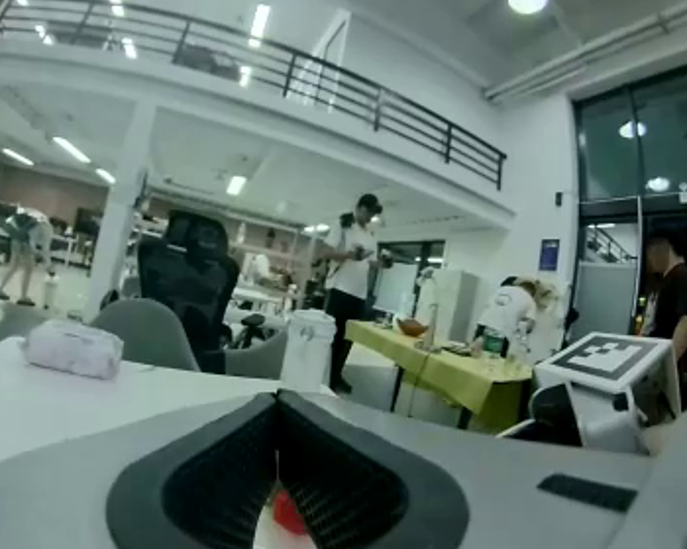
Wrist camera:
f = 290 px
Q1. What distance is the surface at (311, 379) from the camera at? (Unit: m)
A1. 0.551 meters, roughly.

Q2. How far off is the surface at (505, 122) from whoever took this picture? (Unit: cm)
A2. 514.2 centimeters.

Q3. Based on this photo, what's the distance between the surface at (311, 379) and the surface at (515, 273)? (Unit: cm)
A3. Roughly 506.4 centimeters.

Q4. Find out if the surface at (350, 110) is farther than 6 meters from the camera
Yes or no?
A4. No

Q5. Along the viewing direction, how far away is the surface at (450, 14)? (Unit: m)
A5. 3.998 meters from the camera.

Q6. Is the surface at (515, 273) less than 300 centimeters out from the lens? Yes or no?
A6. No

